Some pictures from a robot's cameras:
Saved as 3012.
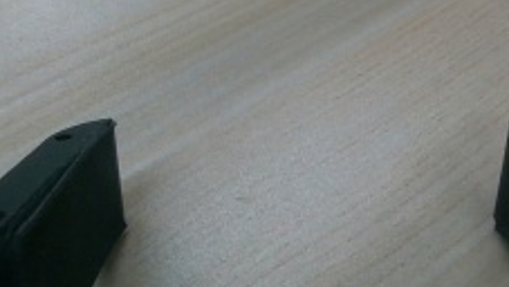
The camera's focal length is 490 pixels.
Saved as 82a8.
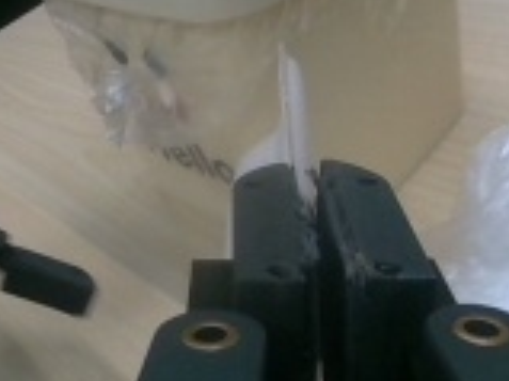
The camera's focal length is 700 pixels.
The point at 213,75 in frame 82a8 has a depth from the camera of 265 millimetres.
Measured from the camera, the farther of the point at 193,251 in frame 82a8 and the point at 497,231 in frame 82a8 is the point at 193,251 in frame 82a8.
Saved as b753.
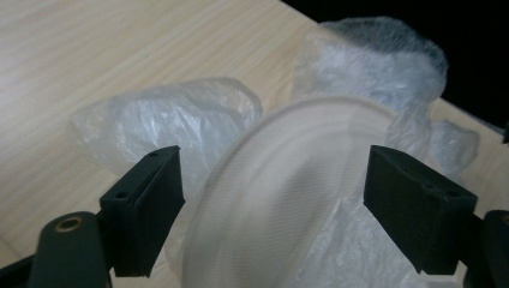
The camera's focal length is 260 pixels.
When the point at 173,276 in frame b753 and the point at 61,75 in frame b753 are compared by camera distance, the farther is the point at 61,75 in frame b753.
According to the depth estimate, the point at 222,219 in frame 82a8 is 365 millimetres from the camera.
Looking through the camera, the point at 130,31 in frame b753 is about 247 millimetres away.
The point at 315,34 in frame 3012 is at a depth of 132 millimetres.
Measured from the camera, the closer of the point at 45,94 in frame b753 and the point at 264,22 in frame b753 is the point at 45,94 in frame b753.
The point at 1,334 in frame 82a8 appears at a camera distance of 353 millimetres.
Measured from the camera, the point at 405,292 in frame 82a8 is 76 millimetres away.
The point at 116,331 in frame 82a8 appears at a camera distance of 332 millimetres.
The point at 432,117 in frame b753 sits 255 millimetres from the camera.
